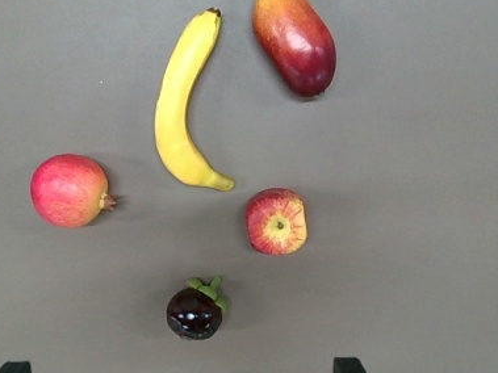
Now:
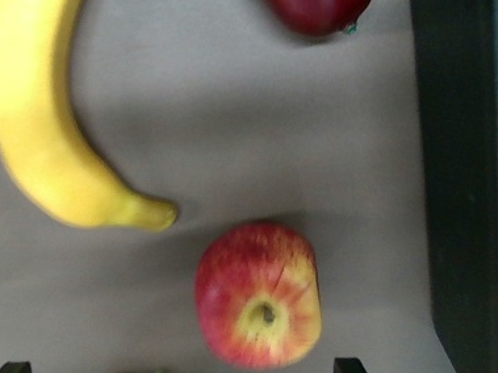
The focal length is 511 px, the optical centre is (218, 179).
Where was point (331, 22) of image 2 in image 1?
[313, 91]
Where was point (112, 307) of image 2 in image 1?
[195, 236]
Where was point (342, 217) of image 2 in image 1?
[319, 190]
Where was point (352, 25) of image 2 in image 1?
[322, 93]
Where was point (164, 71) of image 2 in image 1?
[233, 111]
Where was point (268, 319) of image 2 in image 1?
[280, 227]
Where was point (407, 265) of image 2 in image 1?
[354, 219]
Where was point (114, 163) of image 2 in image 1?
[205, 156]
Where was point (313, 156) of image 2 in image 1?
[305, 157]
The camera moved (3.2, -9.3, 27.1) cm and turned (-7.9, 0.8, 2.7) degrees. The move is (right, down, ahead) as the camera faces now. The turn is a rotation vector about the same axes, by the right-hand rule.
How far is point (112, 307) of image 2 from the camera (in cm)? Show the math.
Same point in image 1: (195, 236)
Lens distortion: small
With the camera's turn undone = (195, 236) rotated by (7.9, -0.8, -2.7) degrees = (189, 167)
Disparity in y = 167 - 307 = -140 px
Pixels from centre = 167 - 179 = -12 px
Depth = (focal length × move down - pixels from centre × move ahead) / disparity = (511 × (-9.3) - (-12) × 27.1) / (-140) = (-4752.3 - (-325.2)) / (-140) = -4427.1 / (-140) = 31.6 cm
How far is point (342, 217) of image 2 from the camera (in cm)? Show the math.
Same point in image 1: (319, 190)
Lens distortion: small
With the camera's turn undone = (319, 190) rotated by (7.9, -0.8, -2.7) degrees = (311, 115)
Disparity in y = 115 - 217 = -102 px
Pixels from centre = 115 - 179 = -64 px
Depth = (focal length × move down - pixels from centre × move ahead) / disparity = (511 × (-9.3) - (-64) × 27.1) / (-102) = (-4752.3 - (-1734.4)) / (-102) = -3017.9 / (-102) = 29.6 cm
